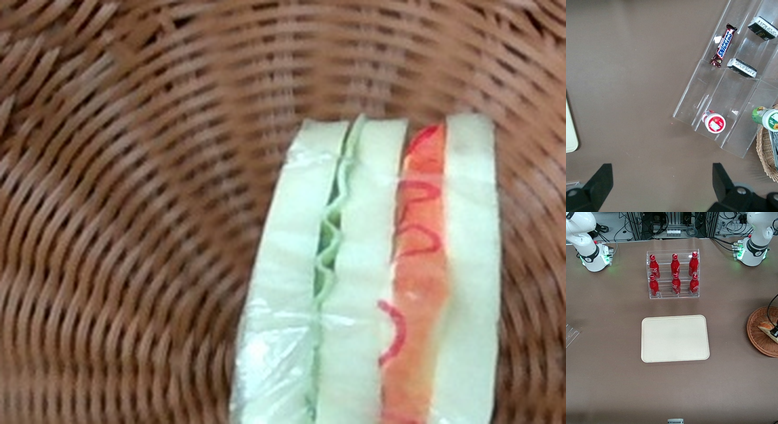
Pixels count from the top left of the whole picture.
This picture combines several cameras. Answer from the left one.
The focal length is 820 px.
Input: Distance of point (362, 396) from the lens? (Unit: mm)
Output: 137 millimetres
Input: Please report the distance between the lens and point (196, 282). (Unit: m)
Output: 0.239 metres
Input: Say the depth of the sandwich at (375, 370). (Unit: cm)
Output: 13.9 centimetres
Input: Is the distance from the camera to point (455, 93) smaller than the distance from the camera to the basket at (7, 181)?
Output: yes
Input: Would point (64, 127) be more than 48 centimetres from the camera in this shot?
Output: no
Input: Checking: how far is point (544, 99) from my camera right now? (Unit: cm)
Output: 21.0 centimetres
